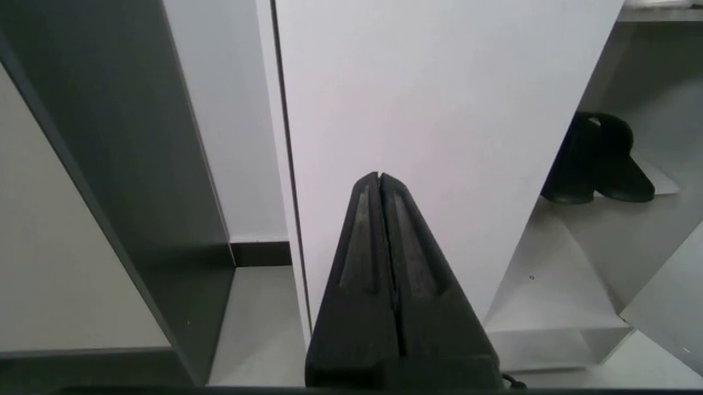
I'm trying to tell which is farther from the camera, the point at x=169, y=243 or the point at x=24, y=215.
1) the point at x=24, y=215
2) the point at x=169, y=243
2
For this image, determine the depth of the point at x=646, y=262.
1) 17 inches
2) 26 inches
1
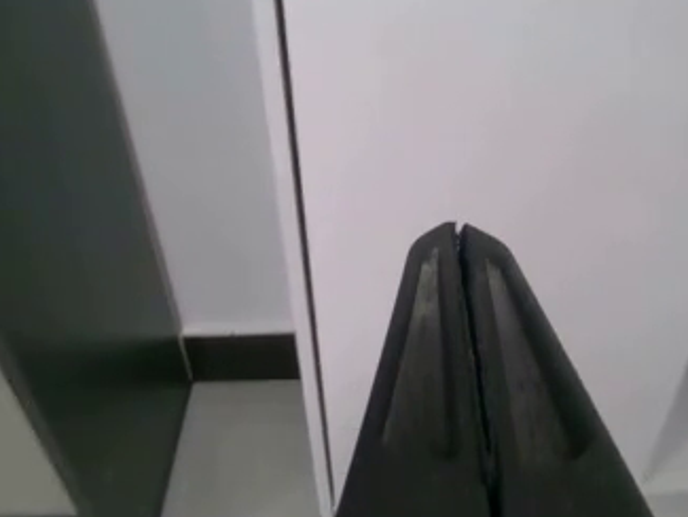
I'm trying to tell which is farther from the camera, the point at x=619, y=221 or the point at x=109, y=365.
1) the point at x=619, y=221
2) the point at x=109, y=365
2
For this image, determine the depth of the point at x=576, y=270.
1) 33 inches
2) 9 inches
3) 21 inches
4) 14 inches
4
